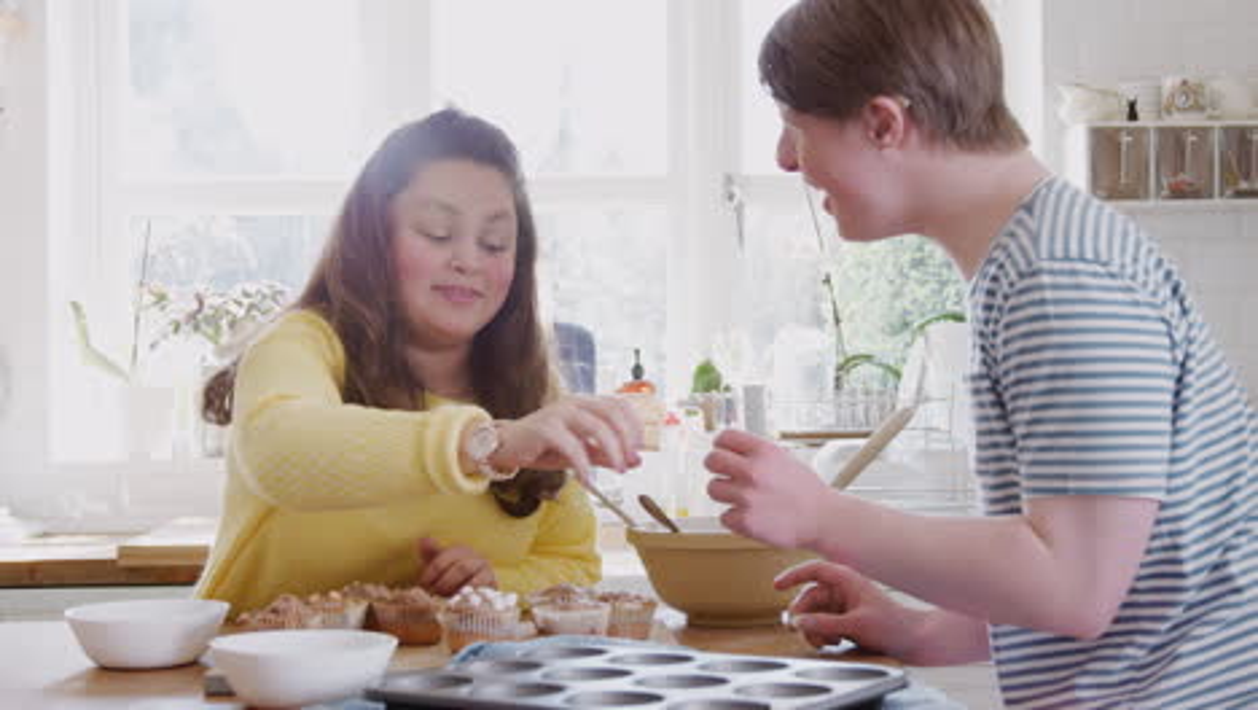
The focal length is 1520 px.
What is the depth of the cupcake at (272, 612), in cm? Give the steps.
Endpoints: (237, 618), (314, 614)
Physical span ≈ 7.1 cm
Span in the image = √((314 - 237)² + (618 - 614)²) = 77 px
Depth = focal length × physical span / span in the image = 1520 × 7.1 / 77 = 140.2 cm
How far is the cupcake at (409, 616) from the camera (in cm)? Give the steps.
Endpoints: (369, 617), (439, 618)
Physical span ≈ 6.7 cm
Span in the image = √((439 - 369)² + (618 - 617)²) = 70 px
Depth = focal length × physical span / span in the image = 1520 × 6.7 / 70 = 145.5 cm
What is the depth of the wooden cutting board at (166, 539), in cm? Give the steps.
Endpoints: (117, 545), (213, 543)
Physical span ≈ 20.5 cm
Span in the image = √((213 - 117)² + (545 - 543)²) = 96 px
Depth = focal length × physical span / span in the image = 1520 × 20.5 / 96 = 324.6 cm
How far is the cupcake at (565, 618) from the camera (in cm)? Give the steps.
Endpoints: (531, 616), (609, 618)
Physical span ≈ 7.4 cm
Span in the image = √((609 - 531)² + (618 - 616)²) = 78 px
Depth = focal length × physical span / span in the image = 1520 × 7.4 / 78 = 144.2 cm
